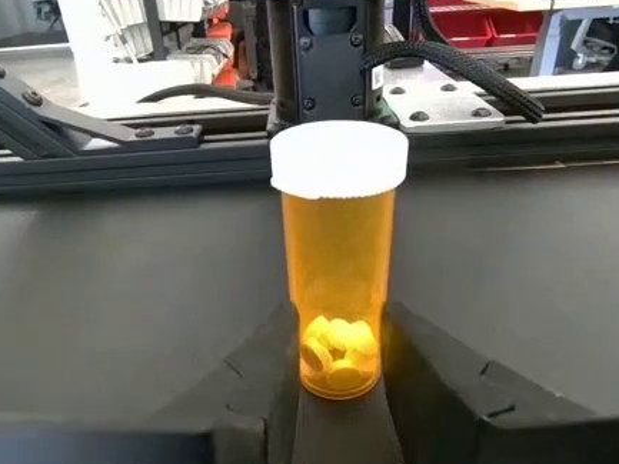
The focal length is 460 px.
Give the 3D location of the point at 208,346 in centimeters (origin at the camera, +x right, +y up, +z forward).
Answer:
(-2.6, -2.9, 11.7)

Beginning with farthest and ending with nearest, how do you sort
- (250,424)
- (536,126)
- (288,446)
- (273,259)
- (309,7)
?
(536,126) → (309,7) → (273,259) → (288,446) → (250,424)

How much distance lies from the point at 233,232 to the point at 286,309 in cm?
7.1

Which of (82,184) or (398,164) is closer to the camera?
(398,164)

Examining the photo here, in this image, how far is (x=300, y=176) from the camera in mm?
89

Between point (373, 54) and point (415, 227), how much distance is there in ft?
0.286

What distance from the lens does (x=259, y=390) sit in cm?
6.4

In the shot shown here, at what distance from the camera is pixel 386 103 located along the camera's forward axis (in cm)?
23.0

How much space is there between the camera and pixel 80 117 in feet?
0.715

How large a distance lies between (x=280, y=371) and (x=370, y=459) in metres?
0.038

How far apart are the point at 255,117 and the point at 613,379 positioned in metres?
0.182

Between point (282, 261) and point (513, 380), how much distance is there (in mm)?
91

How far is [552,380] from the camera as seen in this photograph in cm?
10.5

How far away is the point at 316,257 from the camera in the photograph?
0.095 meters

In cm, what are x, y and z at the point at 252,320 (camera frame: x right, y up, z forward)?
(-1.6, -2.4, 12.5)

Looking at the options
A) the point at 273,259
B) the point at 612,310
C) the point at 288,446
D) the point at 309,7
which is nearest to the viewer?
the point at 288,446

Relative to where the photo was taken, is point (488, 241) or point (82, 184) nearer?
point (488, 241)

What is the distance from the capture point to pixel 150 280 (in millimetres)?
141

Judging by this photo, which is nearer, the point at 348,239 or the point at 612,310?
the point at 348,239

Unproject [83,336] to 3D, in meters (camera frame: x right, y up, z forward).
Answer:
(-0.061, -0.028, 0.121)

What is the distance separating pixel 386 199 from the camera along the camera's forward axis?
0.302 ft

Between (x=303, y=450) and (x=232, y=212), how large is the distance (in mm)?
103

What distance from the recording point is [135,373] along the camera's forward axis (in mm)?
110
